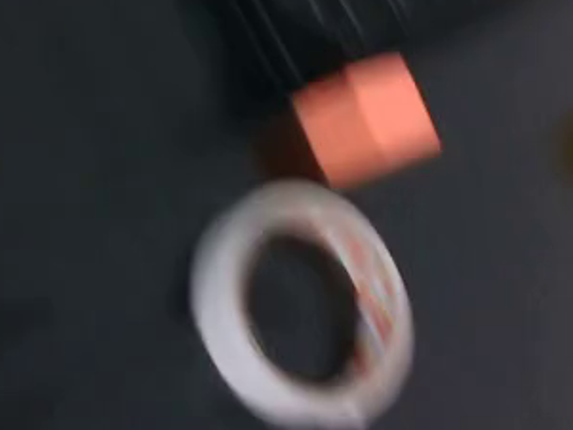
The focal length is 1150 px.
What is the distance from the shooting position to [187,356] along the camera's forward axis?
1.463ft

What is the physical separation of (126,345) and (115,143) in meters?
0.082

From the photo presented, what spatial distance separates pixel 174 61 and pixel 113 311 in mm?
117

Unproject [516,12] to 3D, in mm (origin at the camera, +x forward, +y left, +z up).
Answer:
(656, -126, 112)

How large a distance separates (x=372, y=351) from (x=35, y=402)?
16.2 centimetres

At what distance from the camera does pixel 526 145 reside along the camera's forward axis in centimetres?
62.6

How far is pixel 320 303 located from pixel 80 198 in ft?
0.399

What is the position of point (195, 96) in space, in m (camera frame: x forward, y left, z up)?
(0.488, 0.039, 0.051)

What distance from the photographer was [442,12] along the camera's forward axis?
0.574 m

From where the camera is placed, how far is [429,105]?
58.5cm

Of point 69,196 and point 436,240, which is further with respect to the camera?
point 436,240

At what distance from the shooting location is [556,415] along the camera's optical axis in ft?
1.893

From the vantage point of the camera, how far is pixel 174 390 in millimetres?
437

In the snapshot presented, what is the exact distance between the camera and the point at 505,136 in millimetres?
617

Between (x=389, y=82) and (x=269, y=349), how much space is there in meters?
0.129

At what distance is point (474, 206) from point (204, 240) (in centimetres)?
17.2

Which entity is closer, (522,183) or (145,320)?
(145,320)

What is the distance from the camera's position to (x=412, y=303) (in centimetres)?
53.7

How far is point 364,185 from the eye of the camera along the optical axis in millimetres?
539

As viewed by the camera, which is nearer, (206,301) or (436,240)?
(206,301)

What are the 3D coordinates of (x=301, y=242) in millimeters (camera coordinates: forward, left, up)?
(504, -7, -12)
